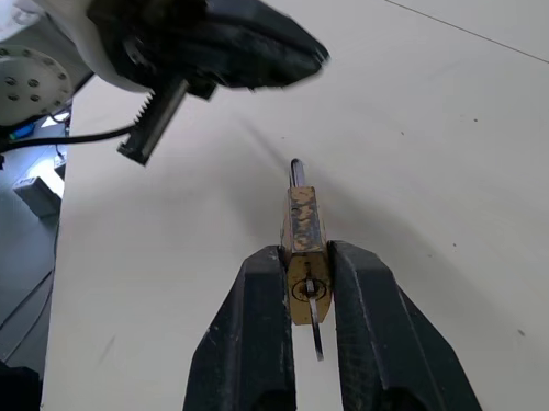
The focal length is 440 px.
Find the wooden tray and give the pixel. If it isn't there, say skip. skip
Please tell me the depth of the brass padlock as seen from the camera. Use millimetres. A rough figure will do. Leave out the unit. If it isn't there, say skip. 97
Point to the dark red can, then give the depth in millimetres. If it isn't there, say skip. skip
